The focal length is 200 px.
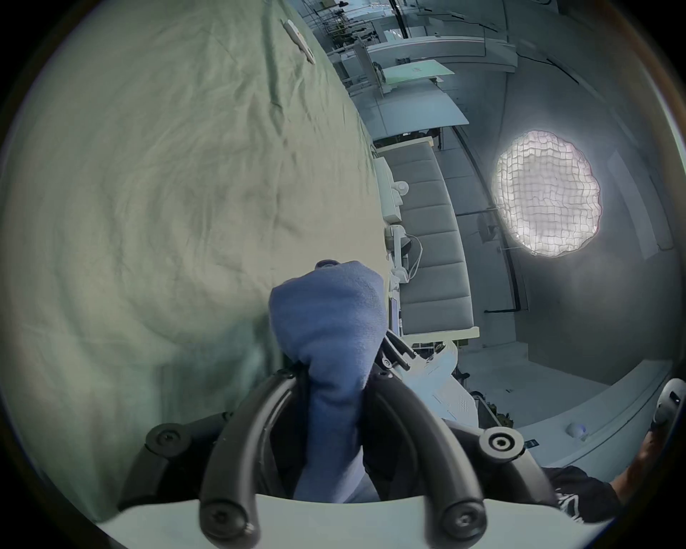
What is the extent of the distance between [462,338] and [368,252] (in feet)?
2.147

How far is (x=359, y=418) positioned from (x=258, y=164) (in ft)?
0.697

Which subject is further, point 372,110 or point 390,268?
point 372,110

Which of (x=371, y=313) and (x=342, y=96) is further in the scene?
(x=342, y=96)

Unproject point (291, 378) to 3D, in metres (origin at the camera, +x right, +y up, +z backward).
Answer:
(-0.023, -0.047, -0.083)

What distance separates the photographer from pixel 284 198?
203 millimetres

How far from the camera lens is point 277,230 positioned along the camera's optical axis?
0.613 ft

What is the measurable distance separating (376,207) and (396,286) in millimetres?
304

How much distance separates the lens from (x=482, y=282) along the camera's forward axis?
4349 millimetres

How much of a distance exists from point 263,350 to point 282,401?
8.8 centimetres

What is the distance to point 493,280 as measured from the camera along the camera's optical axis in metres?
4.221

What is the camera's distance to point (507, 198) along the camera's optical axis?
1037mm

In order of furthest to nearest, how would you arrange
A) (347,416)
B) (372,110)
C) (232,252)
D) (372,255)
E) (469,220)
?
(469,220) > (372,110) > (372,255) > (232,252) > (347,416)

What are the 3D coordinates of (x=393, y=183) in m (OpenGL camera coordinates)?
(0.236, 0.428, -0.863)

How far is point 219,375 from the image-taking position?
0.106 metres

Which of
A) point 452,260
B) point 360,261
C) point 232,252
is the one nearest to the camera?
point 232,252

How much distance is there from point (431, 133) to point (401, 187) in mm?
4193

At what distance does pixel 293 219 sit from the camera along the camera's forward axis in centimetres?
21.7

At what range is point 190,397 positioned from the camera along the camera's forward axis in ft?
0.269

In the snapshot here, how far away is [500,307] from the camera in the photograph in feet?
13.301

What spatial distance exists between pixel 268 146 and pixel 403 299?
0.889 metres

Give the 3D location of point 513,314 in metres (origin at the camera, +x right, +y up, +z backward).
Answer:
(4.328, -0.993, -3.921)

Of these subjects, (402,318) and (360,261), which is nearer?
(360,261)
